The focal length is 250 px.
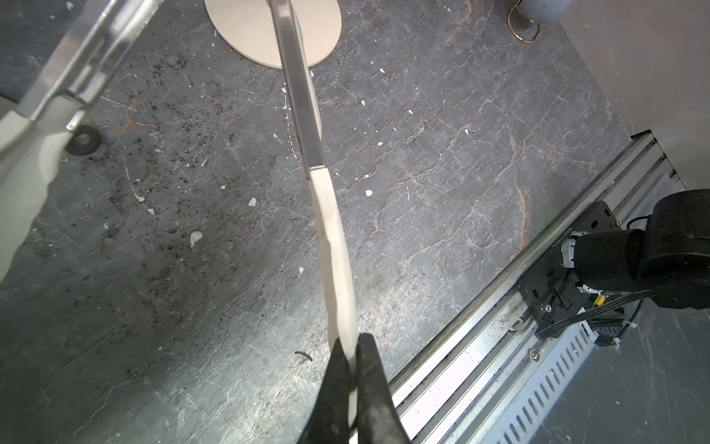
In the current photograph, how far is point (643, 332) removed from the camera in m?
0.325

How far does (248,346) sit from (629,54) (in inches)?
27.09

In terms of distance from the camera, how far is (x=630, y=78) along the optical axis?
42.9cm

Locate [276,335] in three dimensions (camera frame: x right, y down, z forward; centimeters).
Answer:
(-6.5, 9.6, 20.7)

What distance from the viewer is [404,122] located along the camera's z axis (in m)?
0.288

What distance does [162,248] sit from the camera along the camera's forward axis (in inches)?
7.72

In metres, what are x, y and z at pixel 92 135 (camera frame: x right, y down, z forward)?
(-0.200, -0.055, 0.189)

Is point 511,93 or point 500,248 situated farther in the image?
point 511,93

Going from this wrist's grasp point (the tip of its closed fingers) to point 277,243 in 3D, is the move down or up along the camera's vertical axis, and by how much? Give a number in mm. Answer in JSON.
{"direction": "up", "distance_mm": 24}

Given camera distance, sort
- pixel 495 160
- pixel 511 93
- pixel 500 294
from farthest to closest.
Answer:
pixel 511 93
pixel 495 160
pixel 500 294

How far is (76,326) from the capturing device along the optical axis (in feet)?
0.567

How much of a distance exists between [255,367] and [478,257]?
0.244m

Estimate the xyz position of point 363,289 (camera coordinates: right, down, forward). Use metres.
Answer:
(0.009, 0.069, 0.235)

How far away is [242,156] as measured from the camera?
0.228m

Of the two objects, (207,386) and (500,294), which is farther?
(500,294)

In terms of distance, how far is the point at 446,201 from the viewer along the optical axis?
0.928 ft

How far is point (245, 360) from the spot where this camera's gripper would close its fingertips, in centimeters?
14.6

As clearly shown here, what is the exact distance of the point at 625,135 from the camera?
41.2cm

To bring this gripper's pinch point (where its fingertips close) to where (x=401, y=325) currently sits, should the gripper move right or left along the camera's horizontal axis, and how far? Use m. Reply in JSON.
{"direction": "right", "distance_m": 0.045}

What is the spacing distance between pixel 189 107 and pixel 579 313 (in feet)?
1.466

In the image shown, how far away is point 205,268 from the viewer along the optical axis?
20.2cm

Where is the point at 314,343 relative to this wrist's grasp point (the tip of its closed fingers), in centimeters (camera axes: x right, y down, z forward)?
(-3.4, 5.5, 11.9)

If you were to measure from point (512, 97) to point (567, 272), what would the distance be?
0.228 m

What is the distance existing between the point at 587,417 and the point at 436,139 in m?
0.337

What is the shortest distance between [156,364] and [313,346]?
114 mm

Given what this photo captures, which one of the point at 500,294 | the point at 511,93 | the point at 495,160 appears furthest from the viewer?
the point at 511,93

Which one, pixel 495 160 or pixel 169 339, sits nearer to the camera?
pixel 169 339
